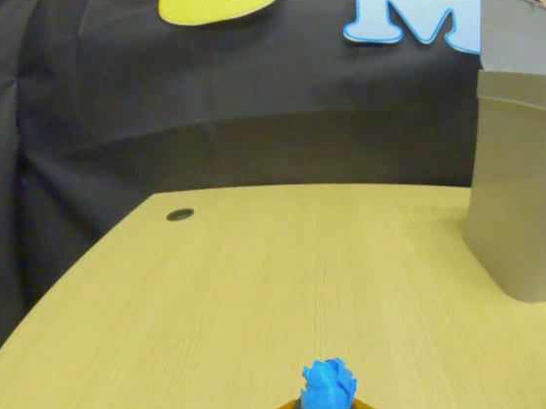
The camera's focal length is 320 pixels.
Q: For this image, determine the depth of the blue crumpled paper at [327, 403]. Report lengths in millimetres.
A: Around 103 millimetres
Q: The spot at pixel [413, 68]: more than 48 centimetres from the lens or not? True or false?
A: True
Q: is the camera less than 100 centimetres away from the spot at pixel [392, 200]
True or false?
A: True
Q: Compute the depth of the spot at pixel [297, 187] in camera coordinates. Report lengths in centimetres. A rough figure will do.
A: Around 76 centimetres
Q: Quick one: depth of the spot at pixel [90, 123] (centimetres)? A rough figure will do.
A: Around 78 centimetres
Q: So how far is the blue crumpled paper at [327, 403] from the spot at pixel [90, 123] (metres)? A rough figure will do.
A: Around 0.95 metres
